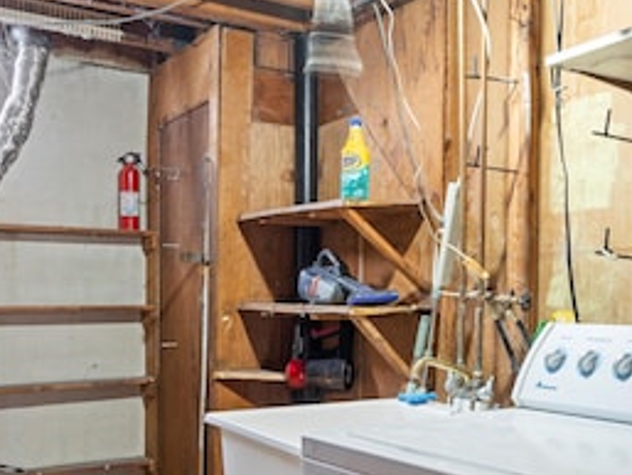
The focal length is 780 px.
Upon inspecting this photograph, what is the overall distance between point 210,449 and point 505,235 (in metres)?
1.56

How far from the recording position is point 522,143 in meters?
2.07

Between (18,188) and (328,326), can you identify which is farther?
(18,188)

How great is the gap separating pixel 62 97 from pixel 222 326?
4.31ft

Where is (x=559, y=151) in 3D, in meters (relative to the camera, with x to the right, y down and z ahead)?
(0.63, -0.22, 1.97)

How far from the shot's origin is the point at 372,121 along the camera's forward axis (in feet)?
9.32

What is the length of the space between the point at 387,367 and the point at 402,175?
0.65 m

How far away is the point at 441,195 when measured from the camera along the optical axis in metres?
2.41

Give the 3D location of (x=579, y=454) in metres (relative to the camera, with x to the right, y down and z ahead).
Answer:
(0.36, 0.30, 1.00)

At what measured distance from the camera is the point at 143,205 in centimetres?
377

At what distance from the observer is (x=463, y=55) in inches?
92.7

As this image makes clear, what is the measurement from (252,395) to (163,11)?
4.80 ft

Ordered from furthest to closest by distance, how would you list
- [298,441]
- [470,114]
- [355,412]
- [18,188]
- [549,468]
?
[18,188]
[470,114]
[355,412]
[298,441]
[549,468]

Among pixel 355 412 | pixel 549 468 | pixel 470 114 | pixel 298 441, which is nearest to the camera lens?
pixel 549 468

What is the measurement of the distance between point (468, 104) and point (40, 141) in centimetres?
205

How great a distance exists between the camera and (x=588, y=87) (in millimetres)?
1904

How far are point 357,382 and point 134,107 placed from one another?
178cm

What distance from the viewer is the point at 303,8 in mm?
3135

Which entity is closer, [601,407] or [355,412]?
[601,407]

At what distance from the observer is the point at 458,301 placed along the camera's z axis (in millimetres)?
2234

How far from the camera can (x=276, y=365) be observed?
3.18 meters

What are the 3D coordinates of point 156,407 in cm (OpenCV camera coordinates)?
(-70, 78, 369)

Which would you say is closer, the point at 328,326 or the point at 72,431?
the point at 328,326
